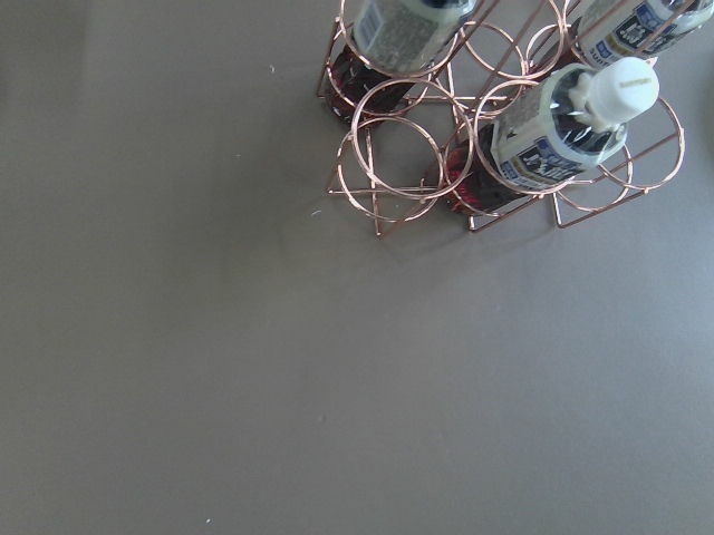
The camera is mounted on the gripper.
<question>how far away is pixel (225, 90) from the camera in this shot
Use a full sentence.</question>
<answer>In this image, the depth of pixel (225, 90) is roughly 45 cm.</answer>
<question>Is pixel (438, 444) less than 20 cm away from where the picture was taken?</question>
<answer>nope</answer>
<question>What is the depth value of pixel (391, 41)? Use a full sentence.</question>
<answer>From where the picture was taken, pixel (391, 41) is about 33 cm away.</answer>
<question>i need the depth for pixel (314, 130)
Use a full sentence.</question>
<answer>The range from the camera to pixel (314, 130) is 46 cm.</answer>
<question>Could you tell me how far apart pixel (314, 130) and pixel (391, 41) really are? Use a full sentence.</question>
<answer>The straight-line distance between pixel (314, 130) and pixel (391, 41) is 15 cm.</answer>
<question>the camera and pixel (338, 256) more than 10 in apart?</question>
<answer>yep</answer>
